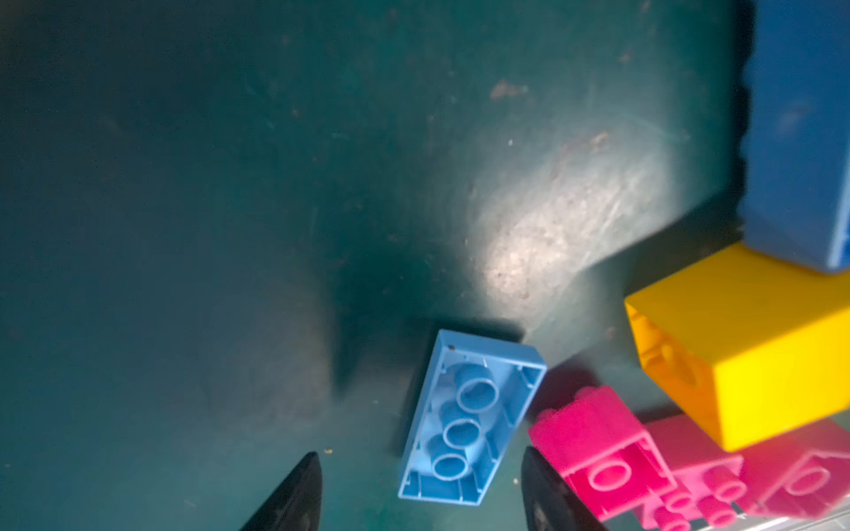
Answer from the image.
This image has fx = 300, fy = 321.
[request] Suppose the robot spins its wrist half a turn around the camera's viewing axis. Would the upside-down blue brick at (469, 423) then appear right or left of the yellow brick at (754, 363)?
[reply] right
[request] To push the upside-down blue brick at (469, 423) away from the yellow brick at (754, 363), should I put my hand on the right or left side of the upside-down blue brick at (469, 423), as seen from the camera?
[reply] right
